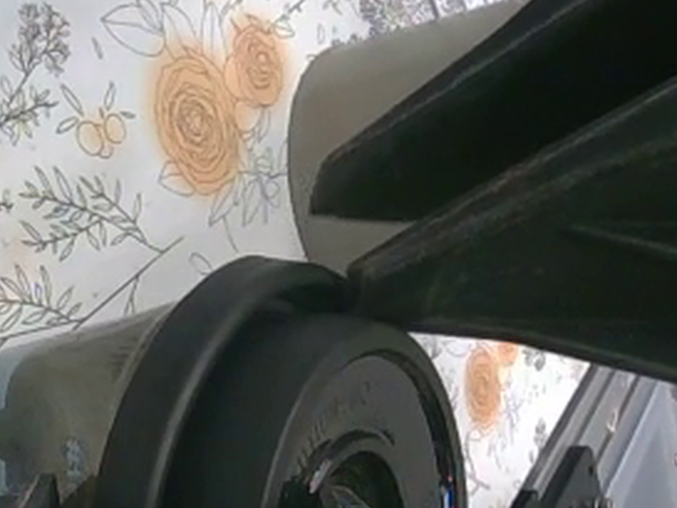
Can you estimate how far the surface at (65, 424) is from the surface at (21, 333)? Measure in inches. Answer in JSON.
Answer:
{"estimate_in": 3.7}
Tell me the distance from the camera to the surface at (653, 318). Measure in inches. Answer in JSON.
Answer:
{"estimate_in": 7.1}
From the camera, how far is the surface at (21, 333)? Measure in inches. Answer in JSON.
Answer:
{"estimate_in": 9.1}
